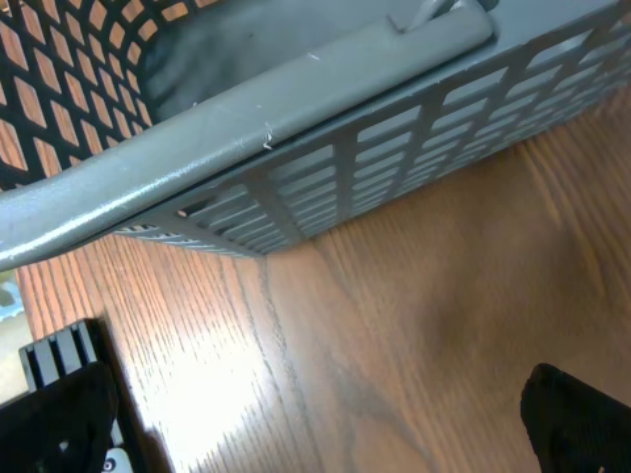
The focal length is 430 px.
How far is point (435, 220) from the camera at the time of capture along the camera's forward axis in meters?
0.367

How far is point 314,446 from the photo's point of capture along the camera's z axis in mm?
332

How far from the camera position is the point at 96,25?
295mm

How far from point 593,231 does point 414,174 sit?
0.191m

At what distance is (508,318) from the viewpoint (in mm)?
344

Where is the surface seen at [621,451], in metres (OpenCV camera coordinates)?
(0.048, 0.033, 0.065)

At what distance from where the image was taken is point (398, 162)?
222mm

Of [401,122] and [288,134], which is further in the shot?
[401,122]

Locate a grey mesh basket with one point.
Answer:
(327,145)

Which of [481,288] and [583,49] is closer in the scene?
[583,49]

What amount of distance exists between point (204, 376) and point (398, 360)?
160mm

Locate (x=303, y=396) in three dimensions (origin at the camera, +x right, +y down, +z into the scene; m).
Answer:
(-0.010, 0.128, 0.342)

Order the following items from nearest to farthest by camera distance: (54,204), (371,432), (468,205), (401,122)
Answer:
(54,204), (401,122), (371,432), (468,205)

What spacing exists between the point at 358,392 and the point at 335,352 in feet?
0.115

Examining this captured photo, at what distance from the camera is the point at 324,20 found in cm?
34.3

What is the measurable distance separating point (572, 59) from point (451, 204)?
197 millimetres

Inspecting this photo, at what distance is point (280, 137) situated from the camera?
0.099m

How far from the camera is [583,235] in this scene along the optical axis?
13.97 inches
